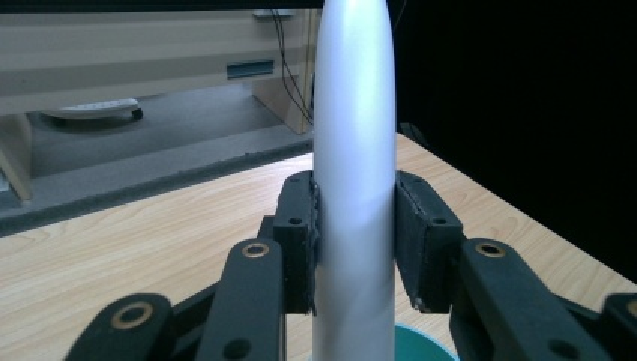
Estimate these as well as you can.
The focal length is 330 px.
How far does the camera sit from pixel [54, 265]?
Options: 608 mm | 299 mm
299 mm
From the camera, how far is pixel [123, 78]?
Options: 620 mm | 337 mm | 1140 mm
1140 mm
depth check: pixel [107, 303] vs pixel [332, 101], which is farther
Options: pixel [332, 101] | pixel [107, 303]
pixel [107, 303]
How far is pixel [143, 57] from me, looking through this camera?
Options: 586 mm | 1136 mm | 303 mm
1136 mm
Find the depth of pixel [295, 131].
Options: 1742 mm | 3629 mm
1742 mm
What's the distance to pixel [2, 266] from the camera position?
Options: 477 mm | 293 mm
293 mm
